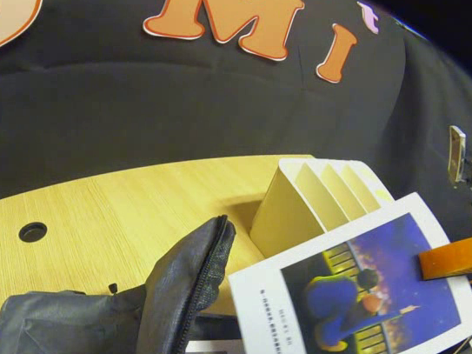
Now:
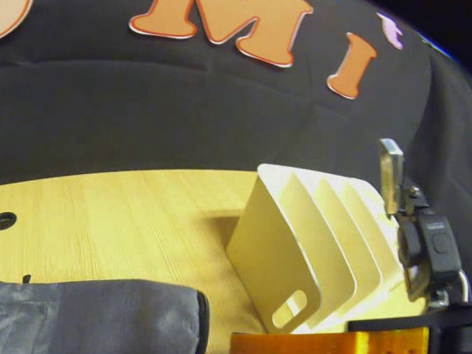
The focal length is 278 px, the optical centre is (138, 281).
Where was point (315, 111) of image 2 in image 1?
[305, 98]
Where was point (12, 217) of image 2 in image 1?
[41, 226]
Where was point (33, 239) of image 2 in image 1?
[71, 247]
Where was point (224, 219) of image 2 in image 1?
[241, 206]
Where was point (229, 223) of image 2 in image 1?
[248, 210]
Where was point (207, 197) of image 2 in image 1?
[220, 186]
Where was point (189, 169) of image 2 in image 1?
[195, 160]
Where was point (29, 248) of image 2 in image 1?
[70, 256]
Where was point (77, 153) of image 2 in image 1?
[92, 156]
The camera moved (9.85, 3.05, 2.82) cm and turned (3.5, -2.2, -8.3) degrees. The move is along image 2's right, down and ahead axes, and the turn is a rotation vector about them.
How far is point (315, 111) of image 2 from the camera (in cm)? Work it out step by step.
Match in image 1: (305, 98)
Lens distortion: too large to triangulate
Depth ≈ 47.2 cm
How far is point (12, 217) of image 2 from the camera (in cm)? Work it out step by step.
Match in image 1: (41, 226)
Lens distortion: too large to triangulate
Depth ≈ 51.2 cm
